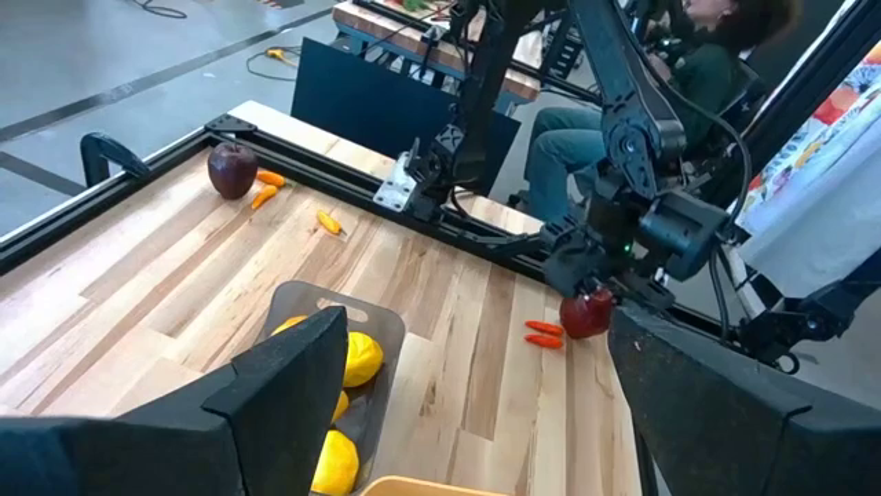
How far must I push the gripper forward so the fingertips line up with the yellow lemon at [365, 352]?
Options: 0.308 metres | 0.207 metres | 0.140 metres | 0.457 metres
0.308 metres
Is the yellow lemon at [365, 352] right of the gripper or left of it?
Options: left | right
left
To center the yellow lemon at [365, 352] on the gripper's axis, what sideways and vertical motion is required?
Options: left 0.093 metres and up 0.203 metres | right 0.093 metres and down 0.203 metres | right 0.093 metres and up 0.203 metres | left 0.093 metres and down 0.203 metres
left 0.093 metres and down 0.203 metres
